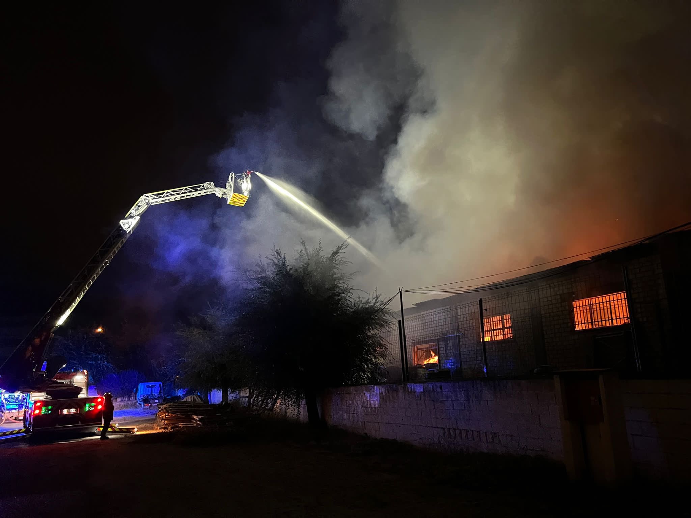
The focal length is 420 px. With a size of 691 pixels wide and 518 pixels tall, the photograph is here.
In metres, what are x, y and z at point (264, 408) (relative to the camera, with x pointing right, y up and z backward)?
(-3.00, -5.57, -15.79)

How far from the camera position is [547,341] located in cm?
1349

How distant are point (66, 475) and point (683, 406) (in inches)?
393

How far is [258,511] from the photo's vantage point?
550 centimetres

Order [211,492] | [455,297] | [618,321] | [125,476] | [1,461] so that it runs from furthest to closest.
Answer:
[455,297]
[618,321]
[1,461]
[125,476]
[211,492]

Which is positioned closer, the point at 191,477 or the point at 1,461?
the point at 191,477

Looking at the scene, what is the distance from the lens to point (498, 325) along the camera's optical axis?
14.7 meters

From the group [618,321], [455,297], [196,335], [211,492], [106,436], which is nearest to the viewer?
[211,492]

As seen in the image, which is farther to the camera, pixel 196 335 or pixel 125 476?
pixel 196 335

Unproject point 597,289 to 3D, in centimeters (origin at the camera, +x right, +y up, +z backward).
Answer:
(738, -90, -1244)

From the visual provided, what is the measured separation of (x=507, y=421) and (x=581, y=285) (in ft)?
23.9

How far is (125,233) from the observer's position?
58.0 ft

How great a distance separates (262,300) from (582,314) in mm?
9838

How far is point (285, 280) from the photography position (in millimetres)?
13820

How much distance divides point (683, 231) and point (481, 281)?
9.54m

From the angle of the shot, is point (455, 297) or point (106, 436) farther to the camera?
point (455, 297)

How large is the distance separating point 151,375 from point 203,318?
92.6 feet

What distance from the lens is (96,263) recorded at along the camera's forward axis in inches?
651

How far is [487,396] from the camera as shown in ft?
25.6

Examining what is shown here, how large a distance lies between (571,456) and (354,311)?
9047mm

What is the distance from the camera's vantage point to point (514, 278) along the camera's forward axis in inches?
610

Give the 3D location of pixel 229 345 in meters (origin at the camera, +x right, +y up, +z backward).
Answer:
(-4.08, -3.04, -14.91)

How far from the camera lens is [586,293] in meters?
12.7
